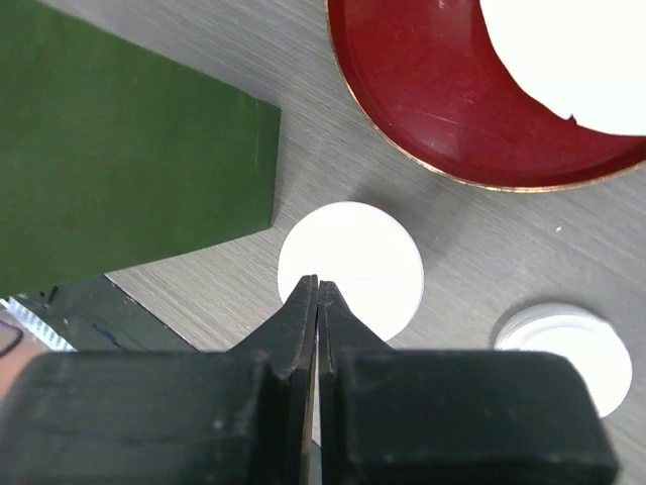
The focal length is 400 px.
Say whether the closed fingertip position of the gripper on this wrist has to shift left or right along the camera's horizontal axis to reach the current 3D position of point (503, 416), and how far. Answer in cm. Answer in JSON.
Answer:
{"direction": "right", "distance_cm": 1.7}

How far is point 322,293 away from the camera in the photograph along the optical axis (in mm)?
125

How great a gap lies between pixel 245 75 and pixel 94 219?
22.8 centimetres

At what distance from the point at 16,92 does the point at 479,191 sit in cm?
29.4

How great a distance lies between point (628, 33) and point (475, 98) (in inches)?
3.84

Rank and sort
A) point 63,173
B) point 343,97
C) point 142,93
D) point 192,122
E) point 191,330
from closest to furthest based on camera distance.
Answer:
point 63,173, point 142,93, point 192,122, point 343,97, point 191,330

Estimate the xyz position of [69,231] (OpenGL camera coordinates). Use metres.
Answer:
(-0.112, 0.004, -0.172)

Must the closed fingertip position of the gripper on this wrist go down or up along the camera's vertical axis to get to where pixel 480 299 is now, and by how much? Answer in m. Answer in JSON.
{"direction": "down", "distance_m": 0.030}

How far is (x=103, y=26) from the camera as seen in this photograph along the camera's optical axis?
1.294 ft

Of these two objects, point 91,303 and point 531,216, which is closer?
point 531,216

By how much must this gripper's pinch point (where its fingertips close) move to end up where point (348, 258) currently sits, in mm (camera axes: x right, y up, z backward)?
(17, 9, -83)

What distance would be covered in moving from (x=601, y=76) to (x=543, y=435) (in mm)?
302

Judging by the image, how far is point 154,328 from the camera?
426 millimetres

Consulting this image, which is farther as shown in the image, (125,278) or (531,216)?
(125,278)

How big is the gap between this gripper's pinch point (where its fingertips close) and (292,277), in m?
0.094

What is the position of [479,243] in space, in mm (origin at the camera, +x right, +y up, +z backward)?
(127, -1, -322)

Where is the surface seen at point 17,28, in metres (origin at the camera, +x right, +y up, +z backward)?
(-0.110, 0.077, -0.141)

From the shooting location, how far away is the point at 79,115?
6.64 inches

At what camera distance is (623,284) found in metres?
0.296

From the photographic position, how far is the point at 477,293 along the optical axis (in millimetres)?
327

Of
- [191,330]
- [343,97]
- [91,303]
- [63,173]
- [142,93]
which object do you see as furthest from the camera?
[91,303]

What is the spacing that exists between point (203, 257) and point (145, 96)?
218 millimetres

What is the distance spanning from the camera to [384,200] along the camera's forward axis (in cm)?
33.9

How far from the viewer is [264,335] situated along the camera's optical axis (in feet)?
0.292

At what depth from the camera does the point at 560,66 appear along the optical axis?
0.254 meters

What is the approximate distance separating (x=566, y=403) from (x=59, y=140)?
0.192 m

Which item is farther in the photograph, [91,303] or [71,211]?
[91,303]
